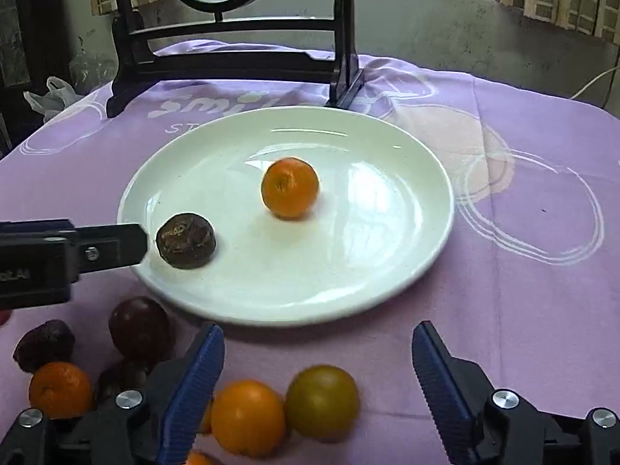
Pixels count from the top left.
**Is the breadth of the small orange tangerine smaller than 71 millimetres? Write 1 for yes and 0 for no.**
1

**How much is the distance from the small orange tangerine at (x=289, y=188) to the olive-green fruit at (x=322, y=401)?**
Approx. 154 millimetres.

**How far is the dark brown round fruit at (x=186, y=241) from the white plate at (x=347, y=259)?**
Approx. 109 millimetres.

